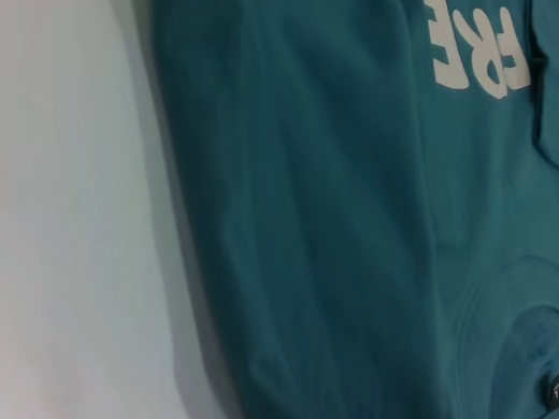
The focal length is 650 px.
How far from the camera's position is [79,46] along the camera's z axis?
0.582ft

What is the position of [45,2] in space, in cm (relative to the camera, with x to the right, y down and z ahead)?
(-6.2, -5.5, 17.3)

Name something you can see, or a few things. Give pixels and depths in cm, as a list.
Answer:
- shirt (362, 206): 22.3 cm

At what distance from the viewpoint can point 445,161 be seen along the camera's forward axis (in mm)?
286

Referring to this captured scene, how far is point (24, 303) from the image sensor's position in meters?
0.151

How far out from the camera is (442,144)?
28.8cm

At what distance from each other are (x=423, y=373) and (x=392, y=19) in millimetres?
138

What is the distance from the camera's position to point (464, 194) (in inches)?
11.43

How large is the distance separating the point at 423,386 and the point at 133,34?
0.475 ft

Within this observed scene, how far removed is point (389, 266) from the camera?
0.727 ft

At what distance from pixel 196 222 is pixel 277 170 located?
3.4cm

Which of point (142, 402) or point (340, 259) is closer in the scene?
point (142, 402)

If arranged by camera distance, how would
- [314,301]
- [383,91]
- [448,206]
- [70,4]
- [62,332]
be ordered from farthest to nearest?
[448,206], [383,91], [314,301], [70,4], [62,332]

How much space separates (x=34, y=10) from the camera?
0.560 feet

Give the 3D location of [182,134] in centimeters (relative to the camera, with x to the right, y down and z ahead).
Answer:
(-2.9, -2.2, 19.2)

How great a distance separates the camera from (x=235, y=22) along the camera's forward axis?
8.12 inches

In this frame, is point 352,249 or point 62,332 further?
point 352,249

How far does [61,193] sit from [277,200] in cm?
6.8
